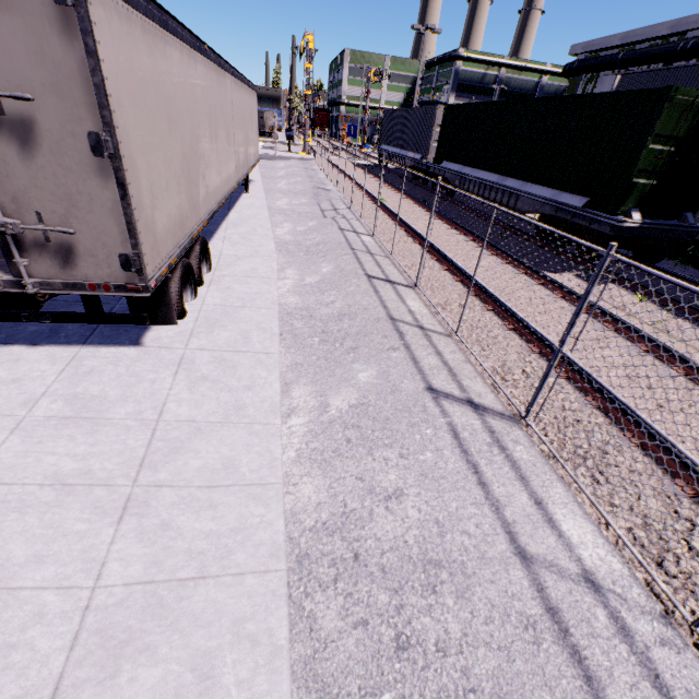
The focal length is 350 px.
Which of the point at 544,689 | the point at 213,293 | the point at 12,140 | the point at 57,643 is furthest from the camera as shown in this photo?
the point at 213,293

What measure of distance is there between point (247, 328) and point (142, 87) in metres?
3.01

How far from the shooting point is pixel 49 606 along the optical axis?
219cm

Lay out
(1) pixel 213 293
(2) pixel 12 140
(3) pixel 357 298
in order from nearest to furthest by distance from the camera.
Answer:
(2) pixel 12 140 < (1) pixel 213 293 < (3) pixel 357 298

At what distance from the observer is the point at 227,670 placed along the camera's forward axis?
2023mm

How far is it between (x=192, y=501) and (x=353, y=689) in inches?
67.9

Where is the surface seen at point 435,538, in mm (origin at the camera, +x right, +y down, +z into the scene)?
(728, 1609, 2967)

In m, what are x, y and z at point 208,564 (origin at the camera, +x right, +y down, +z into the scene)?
(-1.01, 1.53, 2.49)

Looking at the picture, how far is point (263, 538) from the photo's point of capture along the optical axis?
8.77 ft

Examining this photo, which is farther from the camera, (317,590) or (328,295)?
(328,295)

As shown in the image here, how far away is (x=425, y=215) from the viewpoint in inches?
551

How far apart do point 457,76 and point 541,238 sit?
207 feet

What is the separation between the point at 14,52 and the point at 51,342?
3.07 metres

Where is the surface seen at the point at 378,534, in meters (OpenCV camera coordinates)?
(0.25, 1.57, 2.96)

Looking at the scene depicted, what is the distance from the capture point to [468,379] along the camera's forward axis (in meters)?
4.99

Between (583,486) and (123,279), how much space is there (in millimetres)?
5334

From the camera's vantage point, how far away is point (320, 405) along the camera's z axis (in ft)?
14.5

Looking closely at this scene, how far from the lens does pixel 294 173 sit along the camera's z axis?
22.3 metres

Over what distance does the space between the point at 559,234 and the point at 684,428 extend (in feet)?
9.68

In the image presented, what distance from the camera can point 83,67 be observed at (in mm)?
2908

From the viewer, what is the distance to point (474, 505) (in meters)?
3.28

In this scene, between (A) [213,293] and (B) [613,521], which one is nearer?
(B) [613,521]

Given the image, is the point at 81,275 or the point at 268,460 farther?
the point at 81,275
